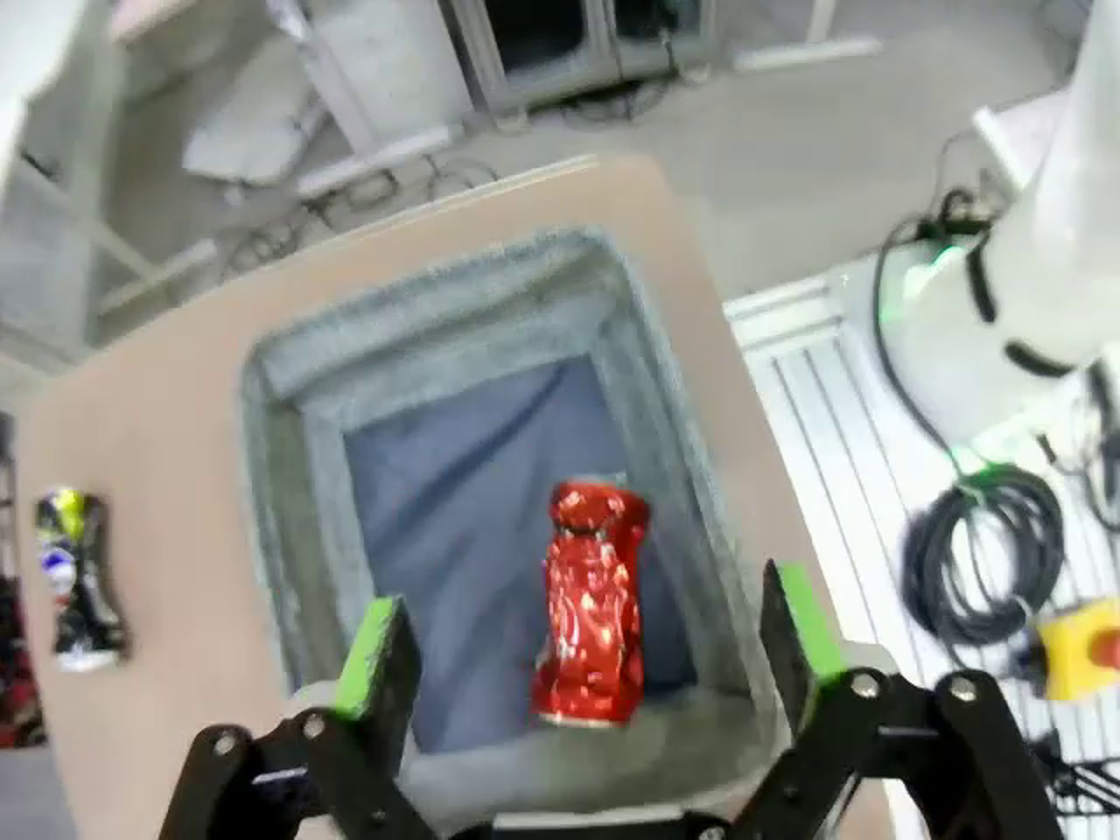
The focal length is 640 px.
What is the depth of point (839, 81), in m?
1.463
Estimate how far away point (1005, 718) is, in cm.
7.6
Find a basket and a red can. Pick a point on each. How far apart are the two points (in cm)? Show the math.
Basket: at (282, 473), depth ≈ 33.7 cm
Red can: at (594, 604), depth ≈ 30.1 cm
Difference in the image plane ≈ 18.4 cm
Depth difference = 33.7 - 30.1 = 3.6 cm
Distance = √(difference in the image plane² + depth difference²) = √(18.4² + 3.6²) = 18.7 cm
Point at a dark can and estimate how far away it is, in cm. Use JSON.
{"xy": [79, 576], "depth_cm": 34.4}
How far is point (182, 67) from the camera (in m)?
1.749
